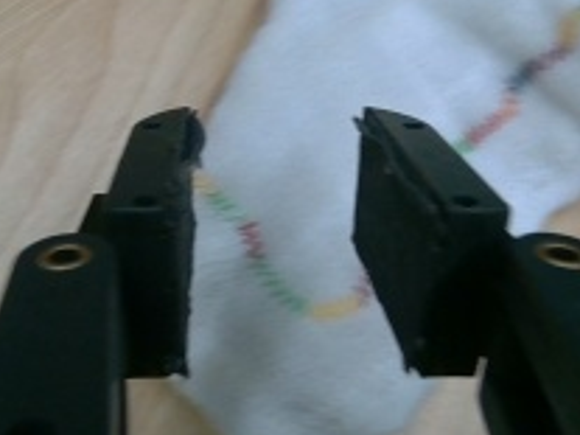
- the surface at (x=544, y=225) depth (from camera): 17.0 cm
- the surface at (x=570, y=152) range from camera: 17.4 cm
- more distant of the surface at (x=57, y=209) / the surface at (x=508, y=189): the surface at (x=508, y=189)
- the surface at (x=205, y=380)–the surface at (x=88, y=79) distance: 8.6 cm
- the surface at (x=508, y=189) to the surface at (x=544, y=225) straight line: 1.4 cm
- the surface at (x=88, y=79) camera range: 16.1 cm
